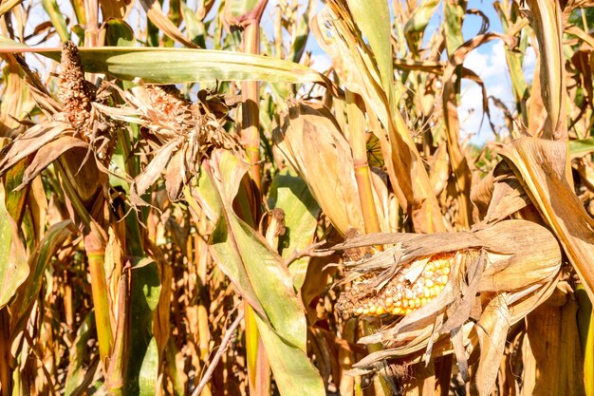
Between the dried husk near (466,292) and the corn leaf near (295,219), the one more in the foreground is the dried husk.
